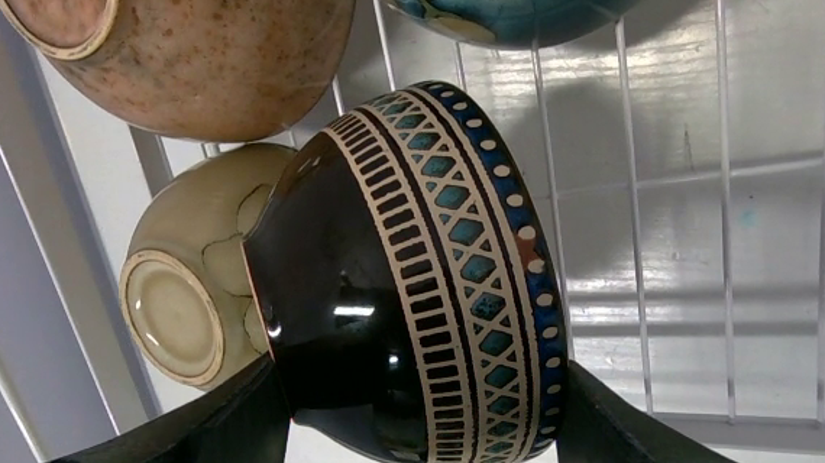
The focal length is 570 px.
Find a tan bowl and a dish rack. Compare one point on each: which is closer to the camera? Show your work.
Tan bowl: at (204, 45), depth ≈ 17.2 cm
Dish rack: at (717, 146), depth ≈ 20.3 cm
Comparison: 17.2 < 20.3
Closer: tan bowl
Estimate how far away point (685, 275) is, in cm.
22.4
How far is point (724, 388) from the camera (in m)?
0.233
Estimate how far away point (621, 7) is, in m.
0.150
